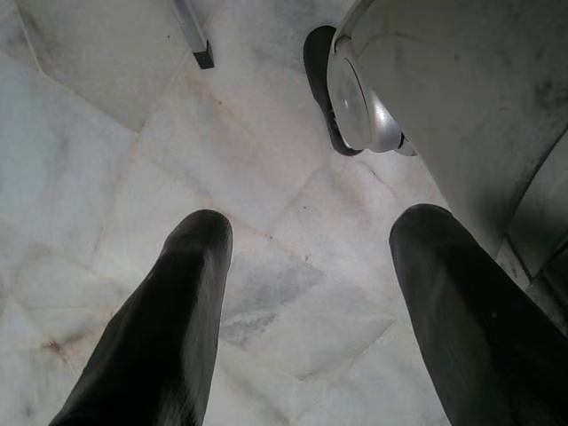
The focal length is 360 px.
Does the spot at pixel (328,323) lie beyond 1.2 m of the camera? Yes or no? no
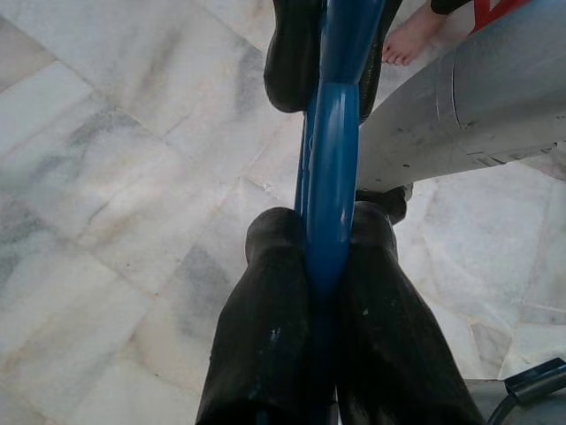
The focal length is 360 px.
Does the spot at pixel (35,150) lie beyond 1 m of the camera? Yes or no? no
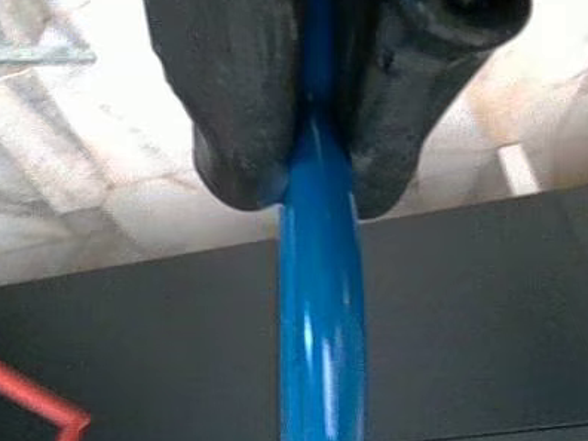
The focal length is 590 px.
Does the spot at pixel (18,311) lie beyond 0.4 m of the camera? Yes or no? yes
